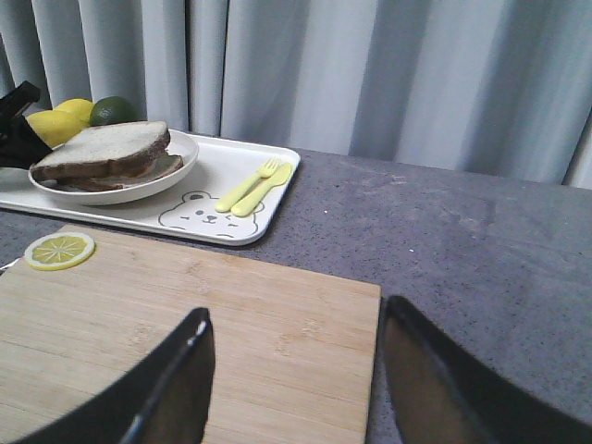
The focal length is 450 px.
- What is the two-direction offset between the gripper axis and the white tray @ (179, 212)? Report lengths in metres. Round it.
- Move 0.14 m to the left and 0.12 m down.
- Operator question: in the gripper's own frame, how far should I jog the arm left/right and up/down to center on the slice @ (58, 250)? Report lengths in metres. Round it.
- To line the gripper up with the slice @ (58, 250) in its own frame, it should move 0.22 m to the left and 0.11 m down.
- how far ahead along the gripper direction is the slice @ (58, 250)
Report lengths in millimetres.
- Close to 289 mm.
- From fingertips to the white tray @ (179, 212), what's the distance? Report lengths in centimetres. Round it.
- I'd put it at 45 cm.
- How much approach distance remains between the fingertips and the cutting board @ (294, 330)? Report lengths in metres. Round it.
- About 0.21 m, forward only.
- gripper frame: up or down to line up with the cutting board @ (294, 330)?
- Move the gripper down.
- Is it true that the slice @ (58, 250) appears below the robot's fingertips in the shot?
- No.
